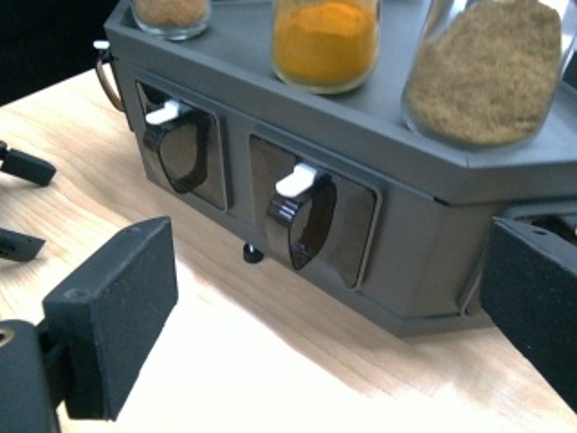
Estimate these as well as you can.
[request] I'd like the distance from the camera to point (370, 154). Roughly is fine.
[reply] It's 7in away.
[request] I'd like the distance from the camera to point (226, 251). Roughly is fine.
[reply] It's 12in away.
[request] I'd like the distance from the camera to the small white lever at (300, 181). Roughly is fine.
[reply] It's 7in away.
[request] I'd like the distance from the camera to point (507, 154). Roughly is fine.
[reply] It's 6in away.
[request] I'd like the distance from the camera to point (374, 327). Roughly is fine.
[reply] It's 10in away.
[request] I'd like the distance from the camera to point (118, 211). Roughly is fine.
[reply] It's 13in away.
